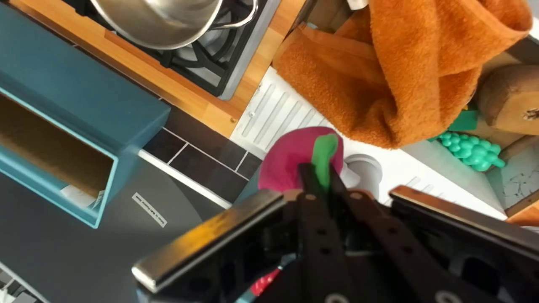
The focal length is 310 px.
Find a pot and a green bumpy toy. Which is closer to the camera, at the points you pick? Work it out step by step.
Pot: pixel (161, 23), depth ≈ 28.6 cm
Green bumpy toy: pixel (476, 152), depth ≈ 37.6 cm
Compare the depths: 28.6 < 37.6
Closer: pot
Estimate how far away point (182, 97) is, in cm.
38.4
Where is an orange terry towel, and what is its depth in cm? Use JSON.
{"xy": [420, 67], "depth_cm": 25.3}
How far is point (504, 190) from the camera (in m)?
0.360
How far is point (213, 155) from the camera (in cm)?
35.8
